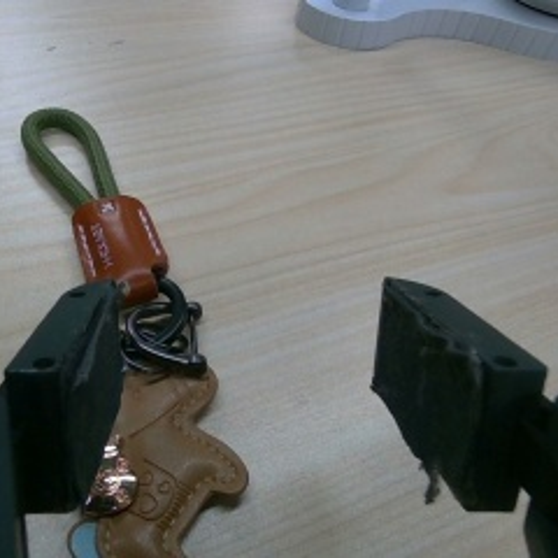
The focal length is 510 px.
Along the image's vertical axis, the orange tag is displaced from the leather charm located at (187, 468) in this direction: up.
For horizontal centring in the image, the leather charm has to move to the right.
